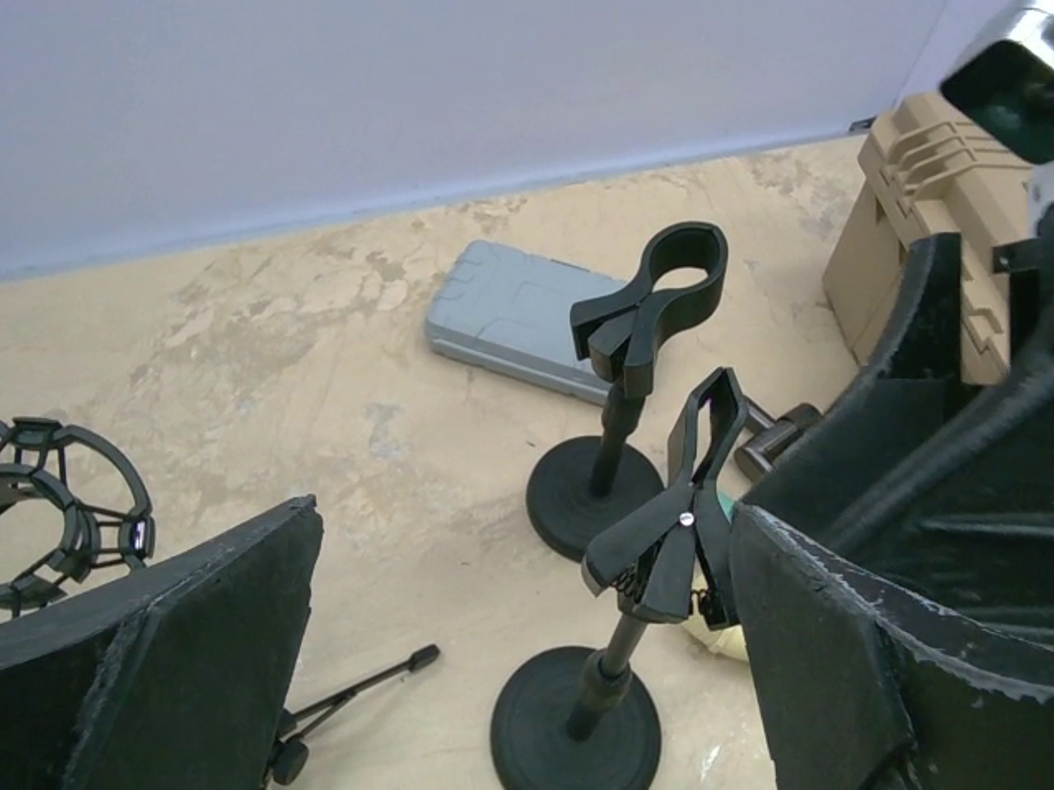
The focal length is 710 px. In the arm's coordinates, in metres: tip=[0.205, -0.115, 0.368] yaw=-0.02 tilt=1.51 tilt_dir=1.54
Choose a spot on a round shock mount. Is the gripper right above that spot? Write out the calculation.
Round shock mount: at (22, 473)
Where the gripper would land: below the image
Gap right in the image: about -0.193 m
Gap up in the image: about 0.076 m
Image right, in the arm's axes = (cos(yaw), sin(yaw)) = (cos(-0.02), sin(-0.02)) = (1.000, -0.020)
Image up, in the arm's axes = (-sin(yaw), cos(yaw)) = (0.020, 1.000)
Move = gap right * image right + gap up * image up = -0.193 * (1.000, -0.020) + 0.076 * (0.020, 1.000) = (-0.191, 0.080) m
New position = tip + move = (0.205, -0.115) + (-0.191, 0.080) = (0.014, -0.035) m
Distance to move = sqrt((-0.191)^2 + 0.080^2) = 0.207 m
Lined up (within 0.02 m)? 0.207 >= 0.02, so no
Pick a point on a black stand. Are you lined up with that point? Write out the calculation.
Black stand: at (595, 478)
Where the gripper would land: below the image
Gap right in the image: about 0.061 m
Gap up in the image: about 0.209 m
Image right, in the arm's axes = (cos(yaw), sin(yaw)) = (cos(-0.02), sin(-0.02)) = (1.000, -0.020)
Image up, in the arm's axes = (-sin(yaw), cos(yaw)) = (0.020, 1.000)
Move = gap right * image right + gap up * image up = 0.061 * (1.000, -0.020) + 0.209 * (0.020, 1.000) = (0.065, 0.208) m
New position = tip + move = (0.205, -0.115) + (0.065, 0.208) = (0.270, 0.093) m
Distance to move = sqrt(0.065^2 + 0.208^2) = 0.218 m
Lined up (within 0.02 m)? 0.218 >= 0.02, so no
